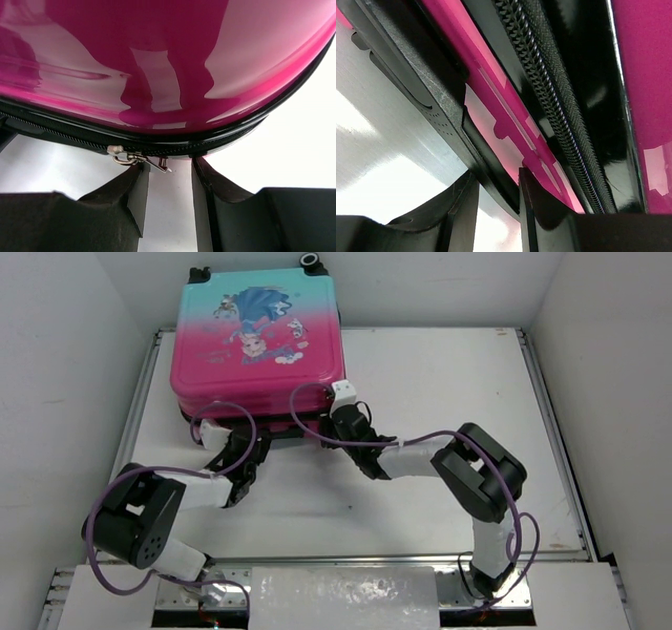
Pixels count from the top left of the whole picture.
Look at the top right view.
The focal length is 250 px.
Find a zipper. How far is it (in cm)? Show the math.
Position in the image: (556, 104)
Opposite edges: (541, 106), (573, 91)
Apparent size = sqrt((573 - 541)**2 + (106 - 91)**2) = 35 px
Actual size ~ 1.4 cm
Distance from the camera = focal length * actual size / apparent size = 250 * 1.4 / 35 = 10.0 cm
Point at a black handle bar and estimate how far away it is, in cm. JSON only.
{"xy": [410, 66], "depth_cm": 8.2}
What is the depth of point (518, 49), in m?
0.08
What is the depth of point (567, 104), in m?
0.10
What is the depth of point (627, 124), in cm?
9.7
